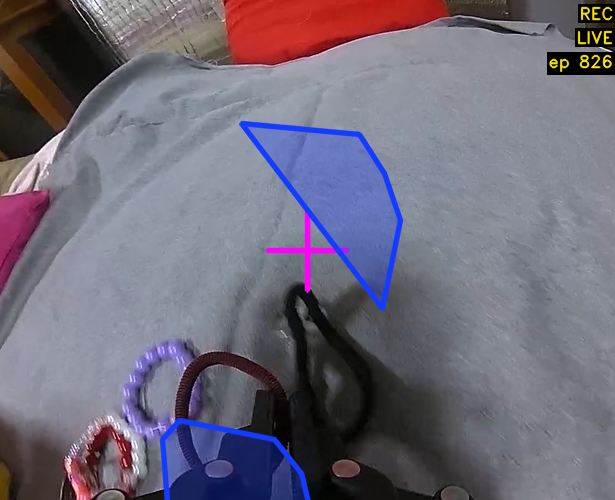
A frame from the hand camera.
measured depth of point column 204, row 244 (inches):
9
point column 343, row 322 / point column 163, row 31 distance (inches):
37
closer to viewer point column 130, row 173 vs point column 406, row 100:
point column 406, row 100
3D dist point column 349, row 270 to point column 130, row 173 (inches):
13
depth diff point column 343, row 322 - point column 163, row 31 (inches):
-23
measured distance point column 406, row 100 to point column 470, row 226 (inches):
6
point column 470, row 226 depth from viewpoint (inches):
7
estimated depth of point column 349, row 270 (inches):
7
